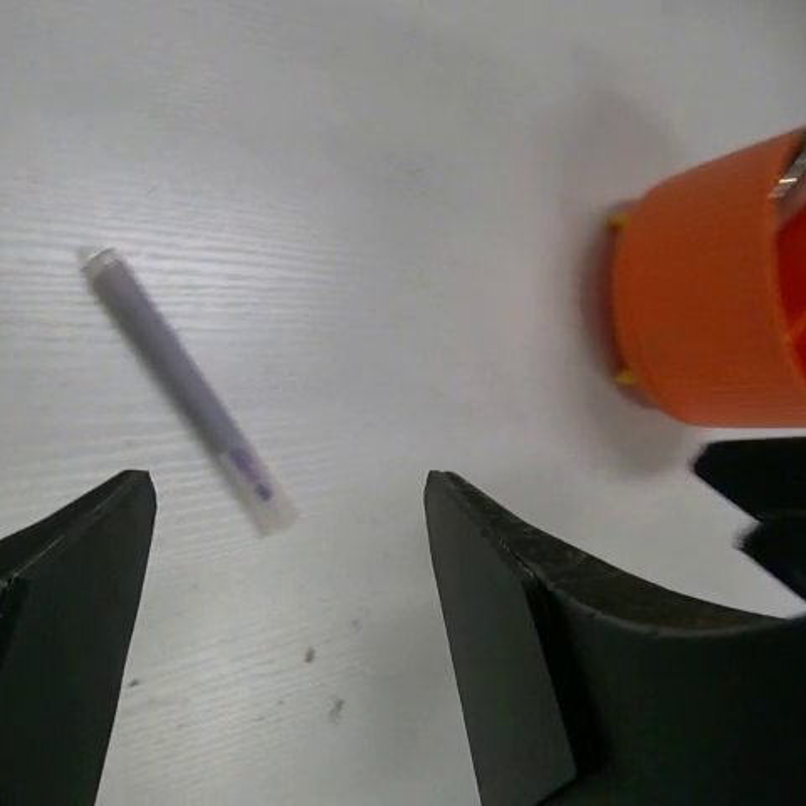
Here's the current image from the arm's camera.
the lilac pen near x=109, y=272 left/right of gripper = left
